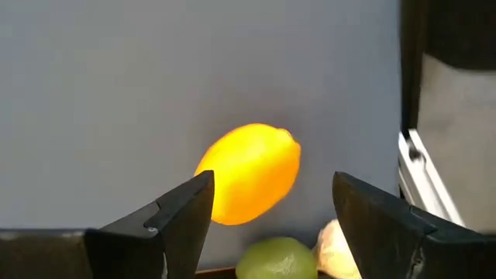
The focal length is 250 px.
Mirror the photo across its vertical centre line. From the lemon at (250, 172), which way is the garlic bulb at (339, 249) now, right or left?
Answer:
Left
As seen from the camera, a string stretched from the garlic bulb at (339, 249) to the gripper would run in which direction, left or right?
Answer:
Left
If y counts upward from the bottom of the image, does max(y of the garlic bulb at (339, 249), y of the lemon at (250, 172)) equal the y of the garlic bulb at (339, 249)?
Answer:
No
If the screen darkens row by row starting at the top, which of the garlic bulb at (339, 249) or the lemon at (250, 172) goes dark first?
Answer:
The lemon
